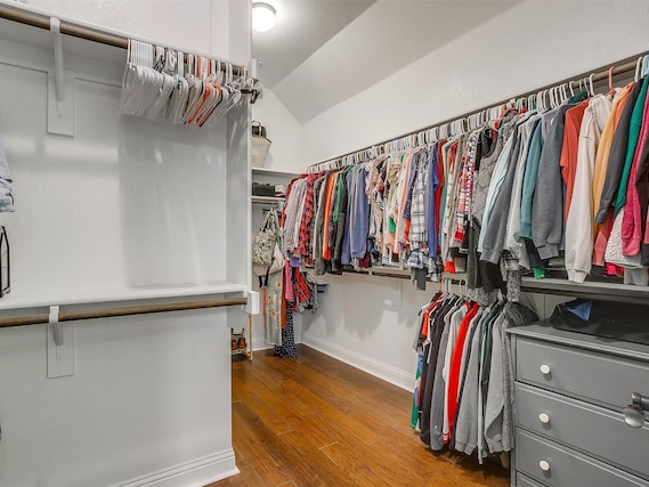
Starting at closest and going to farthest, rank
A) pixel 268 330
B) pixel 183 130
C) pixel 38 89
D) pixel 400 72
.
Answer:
pixel 38 89 < pixel 183 130 < pixel 400 72 < pixel 268 330

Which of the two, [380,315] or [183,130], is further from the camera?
[380,315]

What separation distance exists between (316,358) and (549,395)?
2306 millimetres

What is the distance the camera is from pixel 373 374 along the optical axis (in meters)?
3.09

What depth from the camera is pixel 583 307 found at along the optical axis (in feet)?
5.35

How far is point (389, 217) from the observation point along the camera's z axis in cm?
217

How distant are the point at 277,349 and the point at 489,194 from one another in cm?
270

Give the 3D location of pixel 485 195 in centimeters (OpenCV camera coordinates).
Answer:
(74, -22, 164)

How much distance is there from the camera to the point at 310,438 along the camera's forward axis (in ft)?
6.79

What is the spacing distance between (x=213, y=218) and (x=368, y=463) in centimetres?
151

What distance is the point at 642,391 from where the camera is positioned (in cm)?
127

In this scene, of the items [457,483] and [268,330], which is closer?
[457,483]

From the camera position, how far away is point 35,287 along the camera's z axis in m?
1.35

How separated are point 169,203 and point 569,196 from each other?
1701 mm

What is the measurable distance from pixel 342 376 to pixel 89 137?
254 cm

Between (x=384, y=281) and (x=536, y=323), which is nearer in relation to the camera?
(x=536, y=323)

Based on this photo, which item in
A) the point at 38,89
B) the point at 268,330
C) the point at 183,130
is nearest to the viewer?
the point at 38,89

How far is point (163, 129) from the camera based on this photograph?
163 cm

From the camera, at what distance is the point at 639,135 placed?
1244mm

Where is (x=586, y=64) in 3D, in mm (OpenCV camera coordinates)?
(1273, -871, 1758)

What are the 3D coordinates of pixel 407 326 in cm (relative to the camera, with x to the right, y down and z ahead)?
(66, 66, 281)

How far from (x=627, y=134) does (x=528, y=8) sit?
1.14m

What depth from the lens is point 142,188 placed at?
158 centimetres
